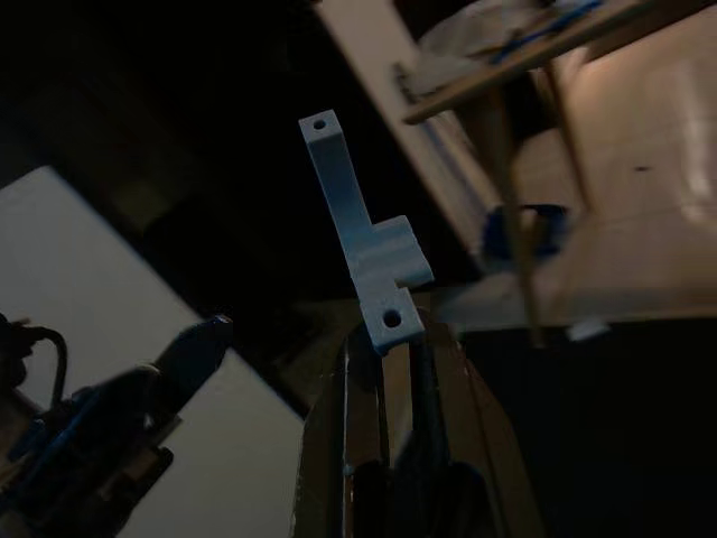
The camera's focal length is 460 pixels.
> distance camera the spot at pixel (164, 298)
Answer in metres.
Approximately 0.941 metres
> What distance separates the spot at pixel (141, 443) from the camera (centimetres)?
Approximately 22.0 centimetres
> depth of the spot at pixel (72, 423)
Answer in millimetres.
Approximately 203 millimetres
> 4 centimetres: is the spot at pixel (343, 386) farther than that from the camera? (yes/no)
Yes
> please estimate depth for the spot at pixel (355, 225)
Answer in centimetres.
Approximately 11.7 centimetres
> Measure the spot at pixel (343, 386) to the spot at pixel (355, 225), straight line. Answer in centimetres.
Approximately 4.6 centimetres
